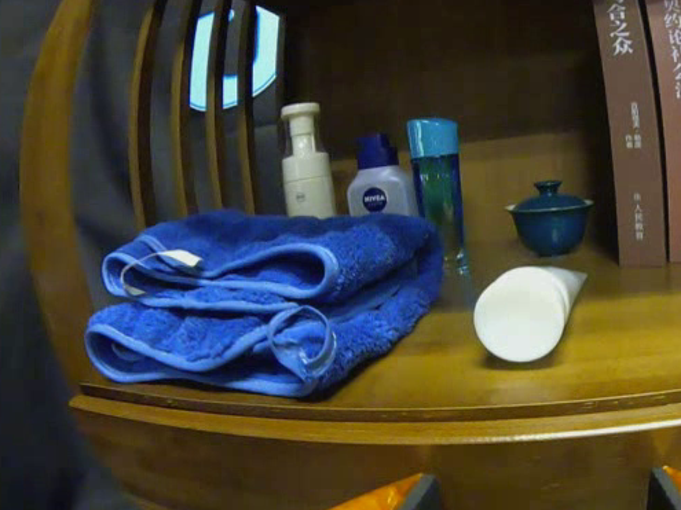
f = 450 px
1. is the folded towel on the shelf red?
No, the folded towel is blue.
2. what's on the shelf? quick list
towel, bottles, white tube, lidded cup, books
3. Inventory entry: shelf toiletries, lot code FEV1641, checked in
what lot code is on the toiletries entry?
The lot code is FEV1641.
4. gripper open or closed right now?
The gripper is open, with its two fingertips well apart.
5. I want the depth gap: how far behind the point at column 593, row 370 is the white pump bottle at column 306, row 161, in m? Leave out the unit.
0.250
